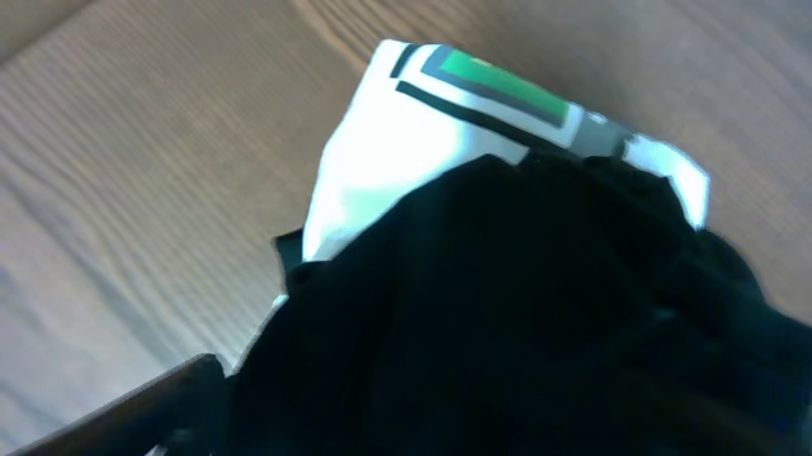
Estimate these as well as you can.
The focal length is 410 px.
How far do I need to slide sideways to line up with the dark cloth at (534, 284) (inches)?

Roughly 1.3in to the right.

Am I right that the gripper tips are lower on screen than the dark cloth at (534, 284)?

Yes.

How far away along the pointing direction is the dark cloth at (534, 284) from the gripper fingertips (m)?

0.020m in the pointing direction.

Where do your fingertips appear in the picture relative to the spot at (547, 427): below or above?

The fingertips appear above the spot at (547, 427) in the picture.

